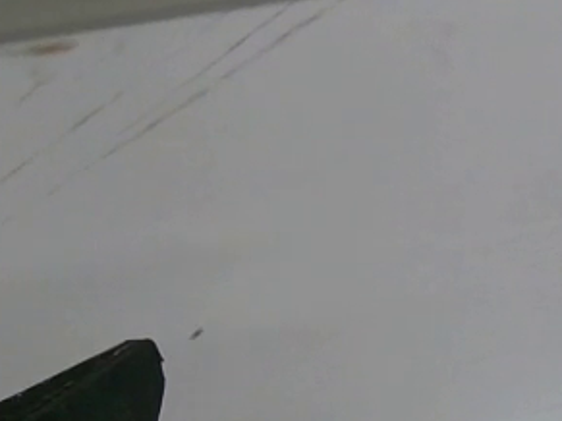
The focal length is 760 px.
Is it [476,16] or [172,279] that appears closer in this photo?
[172,279]

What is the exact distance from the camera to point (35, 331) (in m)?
0.398

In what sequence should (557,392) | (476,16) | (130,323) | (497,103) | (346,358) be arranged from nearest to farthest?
1. (557,392)
2. (346,358)
3. (130,323)
4. (497,103)
5. (476,16)

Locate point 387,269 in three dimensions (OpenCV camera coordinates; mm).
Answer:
(55, 30, 387)

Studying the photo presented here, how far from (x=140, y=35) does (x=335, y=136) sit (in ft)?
0.489

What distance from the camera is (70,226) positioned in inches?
16.93

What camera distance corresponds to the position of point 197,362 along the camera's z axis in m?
0.375

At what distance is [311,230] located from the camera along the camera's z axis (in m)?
0.407

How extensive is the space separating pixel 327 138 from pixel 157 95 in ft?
0.353

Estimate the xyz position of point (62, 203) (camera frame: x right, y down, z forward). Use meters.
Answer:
(-0.117, -0.003, 0.440)

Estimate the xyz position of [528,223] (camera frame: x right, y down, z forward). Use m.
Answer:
(0.131, 0.006, 0.390)

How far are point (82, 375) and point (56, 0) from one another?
444 millimetres

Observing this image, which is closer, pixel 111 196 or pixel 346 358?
pixel 346 358

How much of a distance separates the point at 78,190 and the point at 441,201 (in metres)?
0.201

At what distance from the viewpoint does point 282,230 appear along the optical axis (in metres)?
0.409

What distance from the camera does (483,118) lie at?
17.00 inches

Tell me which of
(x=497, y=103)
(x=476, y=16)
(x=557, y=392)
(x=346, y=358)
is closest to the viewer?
(x=557, y=392)

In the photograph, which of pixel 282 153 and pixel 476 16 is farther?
pixel 476 16

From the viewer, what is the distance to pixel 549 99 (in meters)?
0.433

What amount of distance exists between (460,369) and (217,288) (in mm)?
131

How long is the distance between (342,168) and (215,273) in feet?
0.300

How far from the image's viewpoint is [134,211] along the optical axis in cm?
43.0

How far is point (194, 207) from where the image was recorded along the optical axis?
426 millimetres
